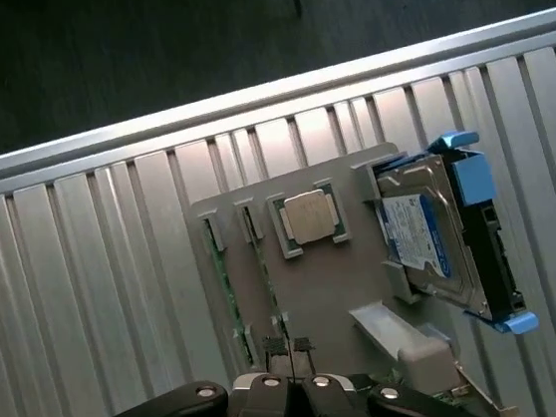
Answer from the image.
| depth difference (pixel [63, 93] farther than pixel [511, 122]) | 80.1 centimetres |
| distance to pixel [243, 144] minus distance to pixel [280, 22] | -87.7 centimetres |
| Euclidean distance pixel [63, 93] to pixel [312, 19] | 82.5 centimetres |
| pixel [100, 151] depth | 37.1 centimetres |
